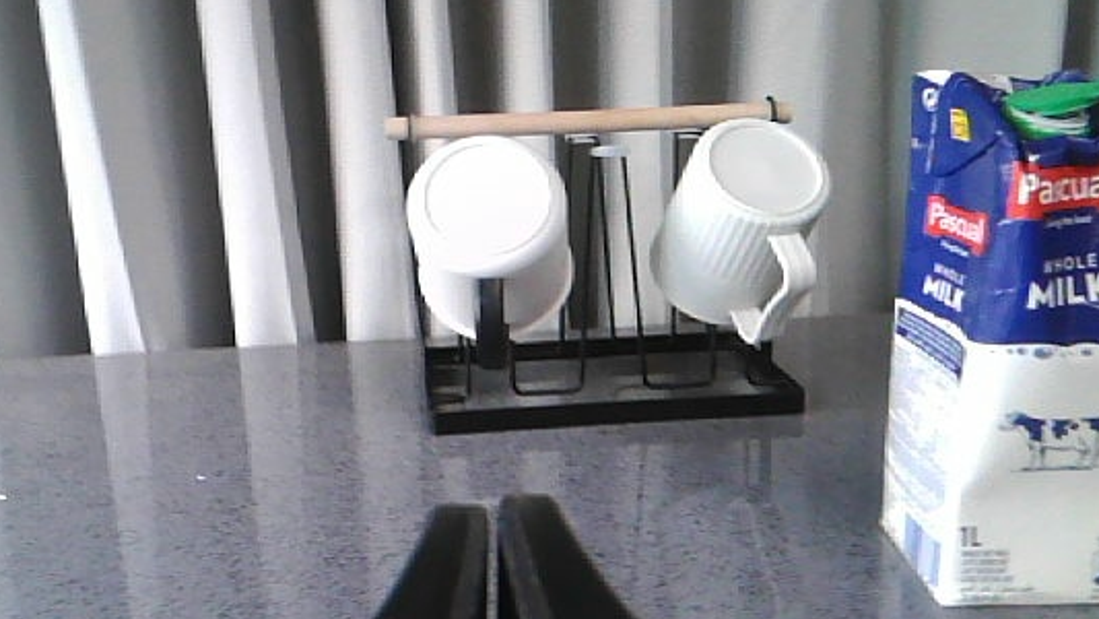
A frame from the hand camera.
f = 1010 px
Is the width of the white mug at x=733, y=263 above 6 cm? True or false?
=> True
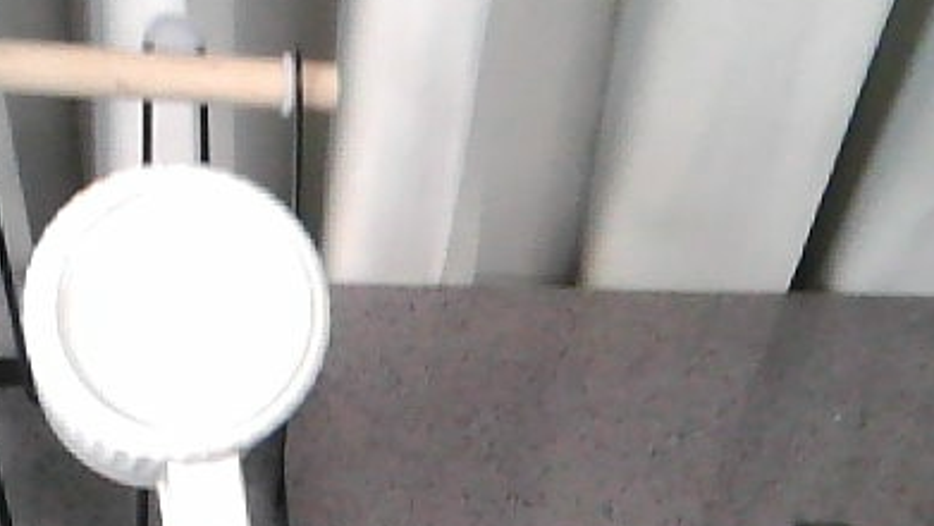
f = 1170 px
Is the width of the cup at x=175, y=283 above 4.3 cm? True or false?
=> True
